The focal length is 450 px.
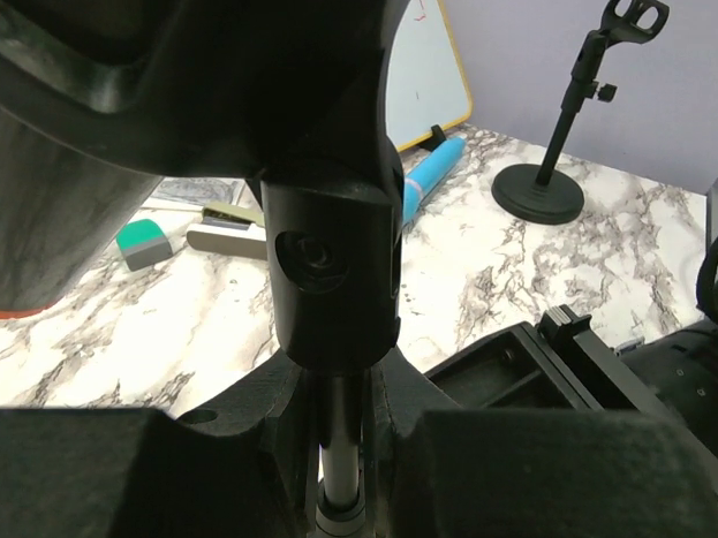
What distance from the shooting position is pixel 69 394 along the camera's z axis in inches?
13.64

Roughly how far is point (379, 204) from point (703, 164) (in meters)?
0.725

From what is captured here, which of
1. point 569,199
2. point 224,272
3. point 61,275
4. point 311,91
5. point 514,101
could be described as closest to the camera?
point 311,91

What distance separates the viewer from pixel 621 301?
1.475 feet

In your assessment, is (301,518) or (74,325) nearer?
(301,518)

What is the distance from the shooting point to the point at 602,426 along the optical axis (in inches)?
1.31

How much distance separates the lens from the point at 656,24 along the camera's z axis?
422mm

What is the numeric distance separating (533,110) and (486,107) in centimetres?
7.0

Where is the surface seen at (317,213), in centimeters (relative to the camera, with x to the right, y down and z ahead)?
(-0.6, -0.8, 6.7)

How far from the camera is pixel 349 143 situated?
6.7cm

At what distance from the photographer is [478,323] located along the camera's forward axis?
41.9cm

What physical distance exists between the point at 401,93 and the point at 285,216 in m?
0.570

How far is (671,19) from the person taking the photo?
53.6 cm

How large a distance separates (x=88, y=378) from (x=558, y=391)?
35.0cm

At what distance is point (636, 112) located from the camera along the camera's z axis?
1.996 feet

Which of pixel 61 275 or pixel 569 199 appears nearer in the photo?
pixel 61 275

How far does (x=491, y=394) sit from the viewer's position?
0.601ft

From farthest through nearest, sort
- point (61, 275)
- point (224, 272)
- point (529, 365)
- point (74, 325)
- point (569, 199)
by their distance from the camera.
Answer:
1. point (569, 199)
2. point (224, 272)
3. point (74, 325)
4. point (529, 365)
5. point (61, 275)

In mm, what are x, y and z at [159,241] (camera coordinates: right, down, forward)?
(-196, -27, 446)

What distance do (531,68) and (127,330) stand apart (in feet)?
2.019

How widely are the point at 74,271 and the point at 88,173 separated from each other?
29mm

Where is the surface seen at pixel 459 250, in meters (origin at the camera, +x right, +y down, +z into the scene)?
(0.109, -0.020, 0.492)

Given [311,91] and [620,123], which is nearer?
[311,91]
